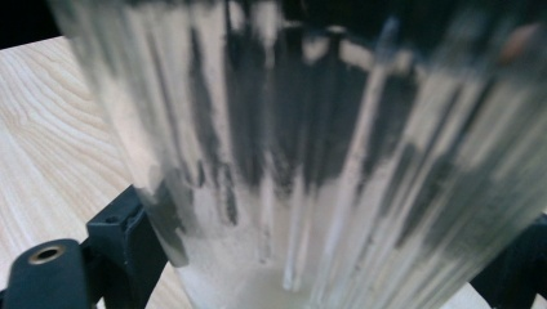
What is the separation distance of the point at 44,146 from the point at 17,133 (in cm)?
3.9

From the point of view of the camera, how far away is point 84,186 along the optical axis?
22.3 cm

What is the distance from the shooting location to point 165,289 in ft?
0.548

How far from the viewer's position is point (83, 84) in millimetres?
334

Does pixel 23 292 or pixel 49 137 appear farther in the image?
pixel 49 137

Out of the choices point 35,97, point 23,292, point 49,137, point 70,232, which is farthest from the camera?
point 35,97

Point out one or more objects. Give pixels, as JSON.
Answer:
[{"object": "jar", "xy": [323, 140]}]

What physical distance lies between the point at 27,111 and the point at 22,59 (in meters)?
0.140

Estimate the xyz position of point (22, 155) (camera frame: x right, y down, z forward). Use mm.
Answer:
(-221, 1, 246)

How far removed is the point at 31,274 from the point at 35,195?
21.2cm

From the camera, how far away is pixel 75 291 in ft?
0.165

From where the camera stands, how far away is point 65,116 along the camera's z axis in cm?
28.8

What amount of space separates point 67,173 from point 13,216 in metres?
0.046

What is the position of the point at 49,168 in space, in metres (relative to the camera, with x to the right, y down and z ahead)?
(-0.189, 0.012, 0.235)

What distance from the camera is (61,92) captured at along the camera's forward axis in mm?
322

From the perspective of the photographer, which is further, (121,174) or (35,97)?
(35,97)

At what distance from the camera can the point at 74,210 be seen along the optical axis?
20.6 centimetres

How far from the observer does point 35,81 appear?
0.337m
